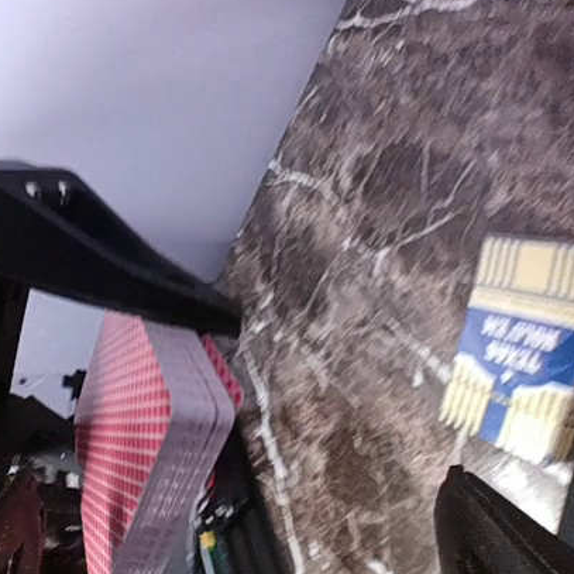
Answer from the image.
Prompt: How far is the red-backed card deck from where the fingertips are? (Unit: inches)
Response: 1.2 inches

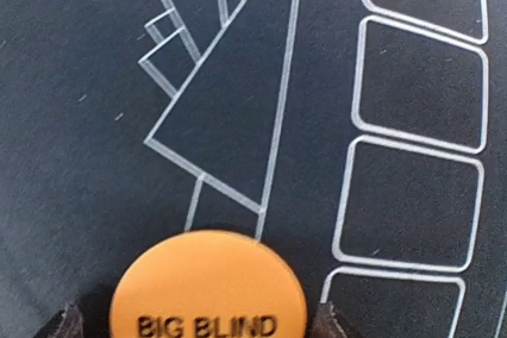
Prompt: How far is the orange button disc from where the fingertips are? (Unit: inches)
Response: 0.3 inches

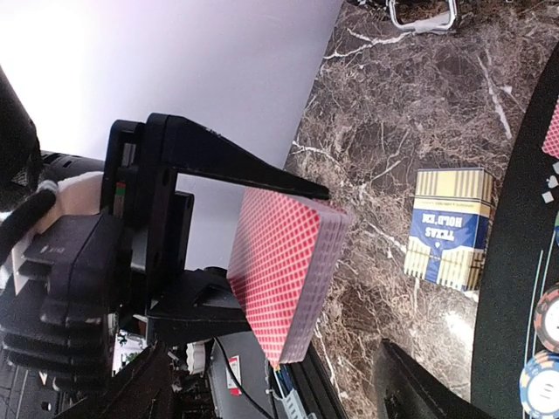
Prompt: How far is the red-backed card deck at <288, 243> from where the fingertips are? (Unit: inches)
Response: 1.7 inches

